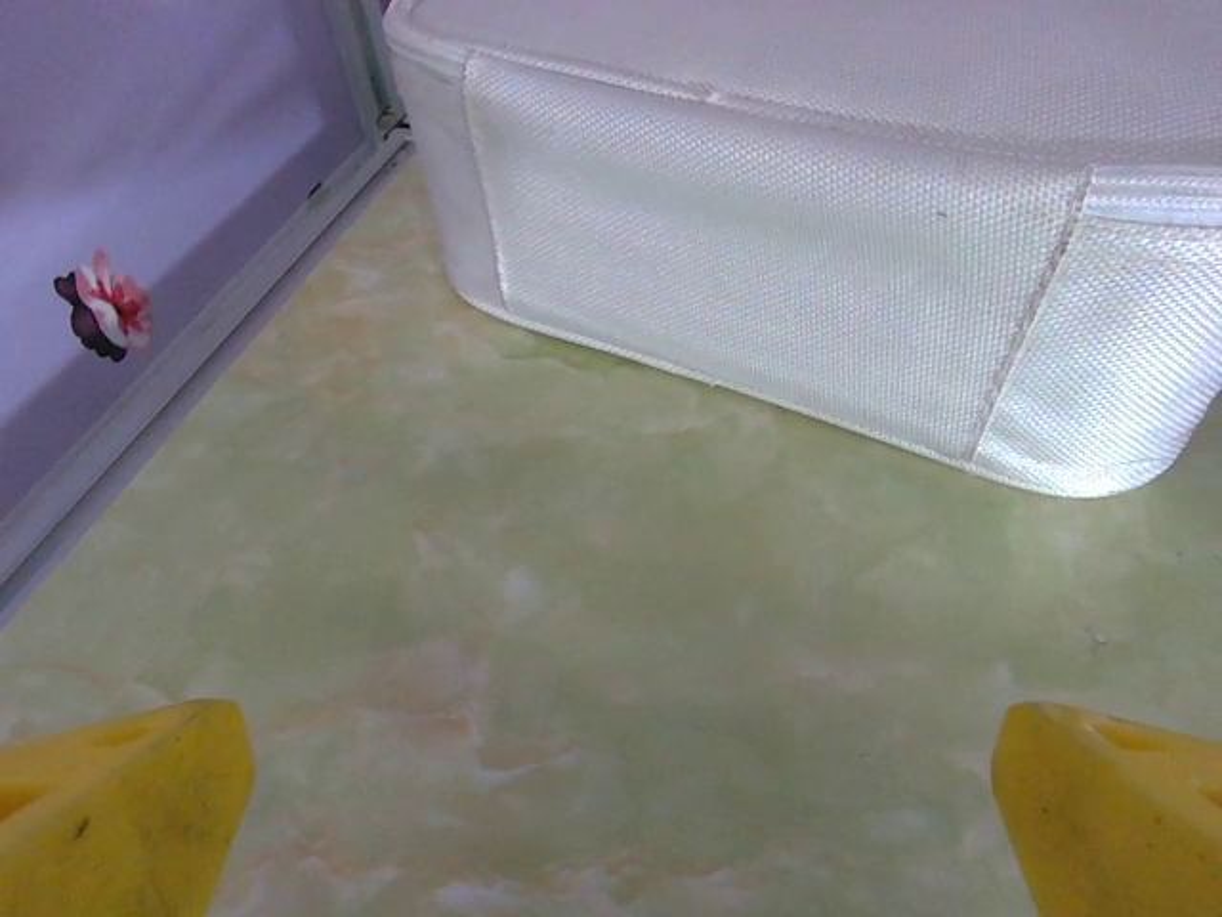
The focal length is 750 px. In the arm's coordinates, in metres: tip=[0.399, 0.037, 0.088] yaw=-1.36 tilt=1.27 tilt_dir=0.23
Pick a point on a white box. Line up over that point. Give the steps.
White box: pixel (821, 247)
Going straight down, the gripper lands at: (639, 862)
Offset right in the picture ~ 0.046 m
Offset up in the picture ~ 0.116 m
Picture right, in the arm's axes = (cos(yaw), sin(yaw)) = (cos(-1.36), sin(-1.36)) = (0.209, -0.978)
Picture up, in the arm's axes = (-sin(yaw), cos(yaw)) = (0.978, 0.209)
Move = offset right * picture right + offset up * picture up = 0.046 * (0.209, -0.978) + 0.116 * (0.978, 0.209) = (0.123, -0.021) m
New position = tip + move = (0.399, 0.037) + (0.123, -0.021) = (0.522, 0.016) m
Distance to move = sqrt(0.123**2 + (-0.021)**2) = 0.125 m
Lined up before the move (within 0.02 m)? 0.125 >= 0.02, so no
